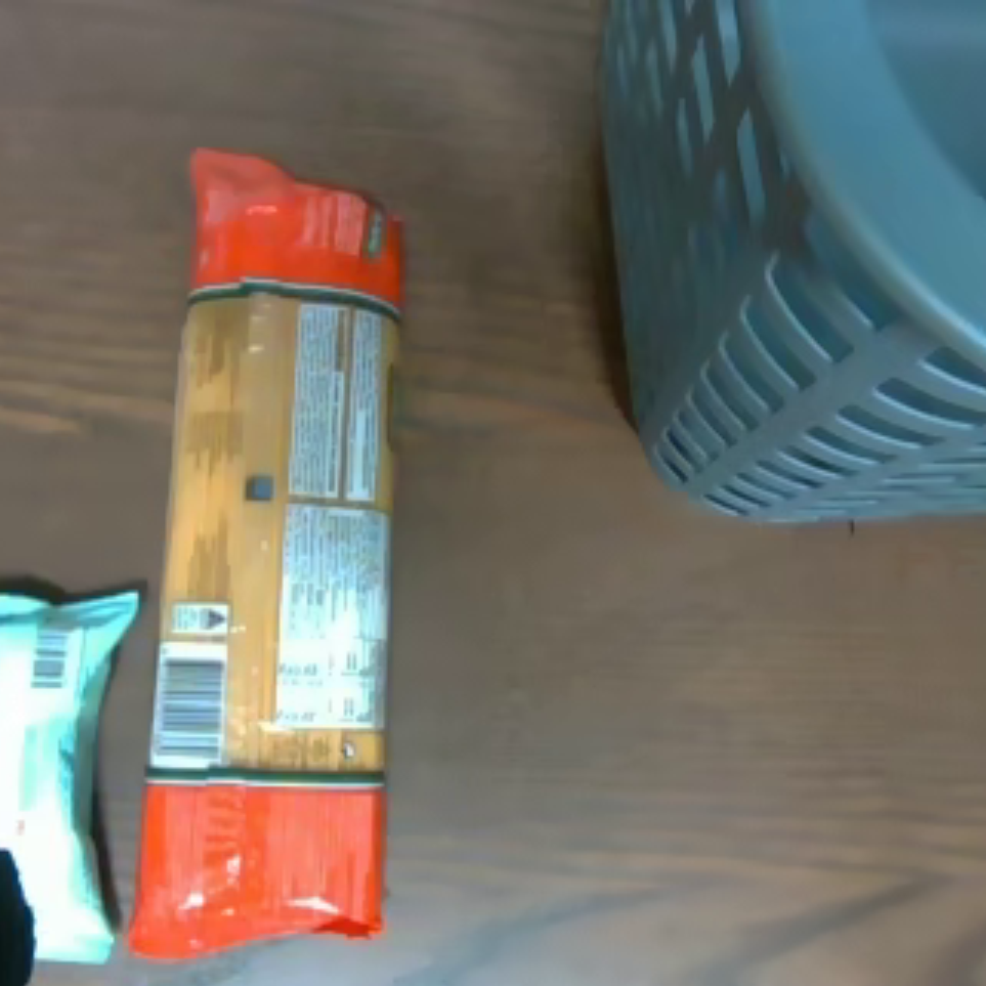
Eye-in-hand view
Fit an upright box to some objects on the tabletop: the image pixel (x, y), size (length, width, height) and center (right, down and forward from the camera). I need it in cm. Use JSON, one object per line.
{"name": "orange snack package", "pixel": [262, 818], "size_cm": [29.4, 8.4, 4.0], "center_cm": [-7.9, 1.7, 37.5]}

